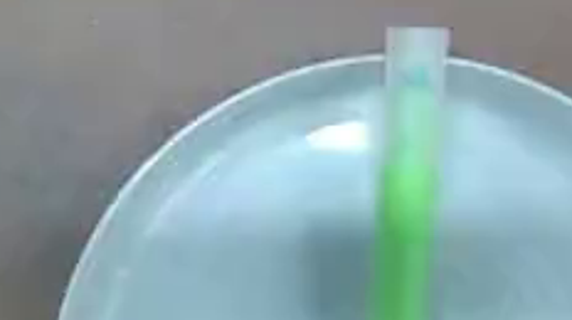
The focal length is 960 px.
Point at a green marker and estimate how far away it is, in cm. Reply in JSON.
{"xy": [393, 289], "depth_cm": 25.6}
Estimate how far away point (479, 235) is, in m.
0.27
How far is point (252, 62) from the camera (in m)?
0.27
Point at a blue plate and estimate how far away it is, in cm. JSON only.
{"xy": [173, 313], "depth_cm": 26.2}
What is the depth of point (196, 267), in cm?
26.2
